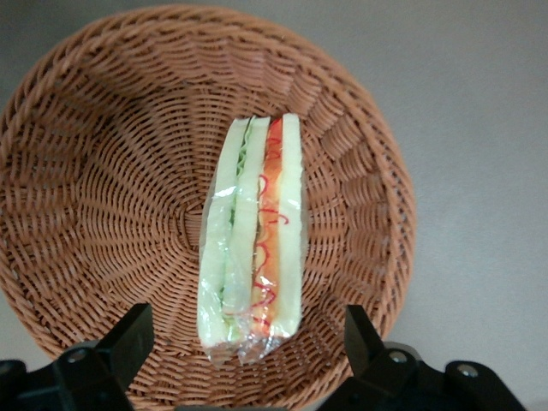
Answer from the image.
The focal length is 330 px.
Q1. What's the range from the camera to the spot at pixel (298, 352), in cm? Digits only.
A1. 26.2

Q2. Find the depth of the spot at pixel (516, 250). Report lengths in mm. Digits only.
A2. 265

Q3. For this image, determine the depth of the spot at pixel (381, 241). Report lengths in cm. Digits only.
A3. 22.0

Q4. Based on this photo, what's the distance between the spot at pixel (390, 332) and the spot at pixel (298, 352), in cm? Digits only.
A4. 8.7

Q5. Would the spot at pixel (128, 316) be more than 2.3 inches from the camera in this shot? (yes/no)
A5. Yes.

